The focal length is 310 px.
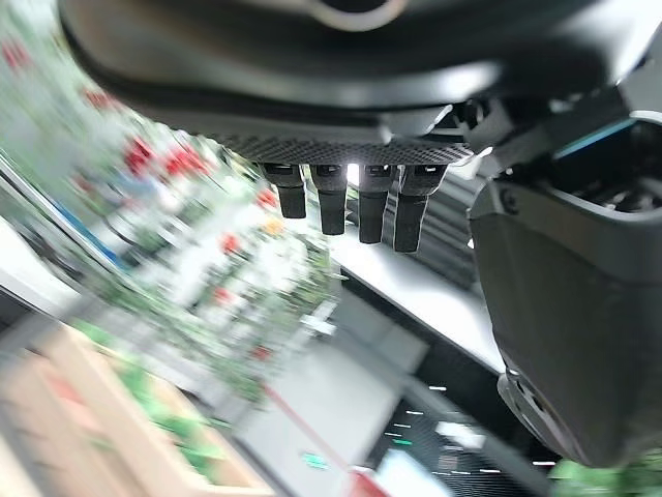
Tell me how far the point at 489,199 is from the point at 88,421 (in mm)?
697

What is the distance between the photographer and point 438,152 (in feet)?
0.278

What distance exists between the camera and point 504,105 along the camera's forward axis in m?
0.052

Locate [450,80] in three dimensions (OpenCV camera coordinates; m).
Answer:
(0.016, -0.027, 0.047)

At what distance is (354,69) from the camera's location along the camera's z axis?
4.6 cm

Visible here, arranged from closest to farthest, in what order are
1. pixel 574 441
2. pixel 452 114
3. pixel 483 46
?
pixel 483 46 → pixel 452 114 → pixel 574 441

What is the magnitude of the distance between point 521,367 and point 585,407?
0.049ft

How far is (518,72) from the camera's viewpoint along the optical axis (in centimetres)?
4.5

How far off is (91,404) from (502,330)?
694 mm

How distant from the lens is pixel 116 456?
0.478m

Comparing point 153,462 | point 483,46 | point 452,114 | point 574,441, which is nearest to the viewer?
point 483,46

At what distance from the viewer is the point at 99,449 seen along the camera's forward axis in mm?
484

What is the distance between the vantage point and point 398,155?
0.087 metres

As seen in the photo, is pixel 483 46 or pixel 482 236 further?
pixel 482 236

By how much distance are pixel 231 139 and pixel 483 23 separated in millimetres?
50

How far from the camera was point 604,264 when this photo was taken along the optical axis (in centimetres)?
5.0

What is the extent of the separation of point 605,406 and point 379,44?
0.264 feet

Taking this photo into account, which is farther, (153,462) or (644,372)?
(153,462)

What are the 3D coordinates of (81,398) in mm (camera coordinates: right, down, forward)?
(-460, 243, 538)

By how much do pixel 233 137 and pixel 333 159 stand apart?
33mm

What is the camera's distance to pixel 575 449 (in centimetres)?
8.8

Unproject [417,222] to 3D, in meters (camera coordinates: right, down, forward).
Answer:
(0.039, -0.020, 0.172)

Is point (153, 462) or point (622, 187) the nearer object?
point (622, 187)
